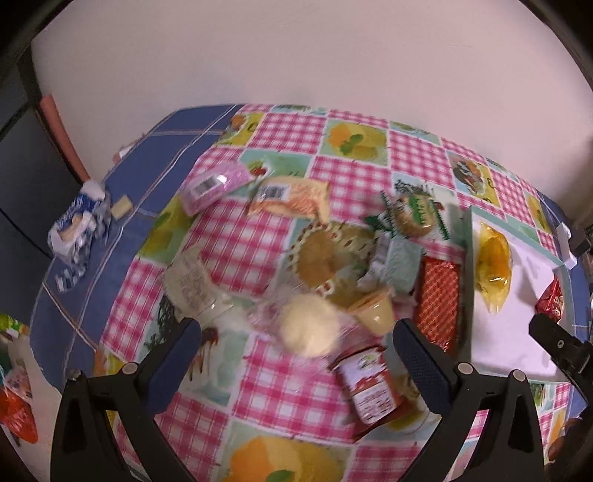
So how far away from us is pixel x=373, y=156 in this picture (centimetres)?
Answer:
34
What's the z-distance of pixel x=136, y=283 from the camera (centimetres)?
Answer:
24
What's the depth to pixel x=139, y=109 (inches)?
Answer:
20
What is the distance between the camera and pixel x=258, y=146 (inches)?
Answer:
14
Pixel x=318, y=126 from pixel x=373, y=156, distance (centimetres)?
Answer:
12
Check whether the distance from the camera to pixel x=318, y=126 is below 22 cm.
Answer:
no
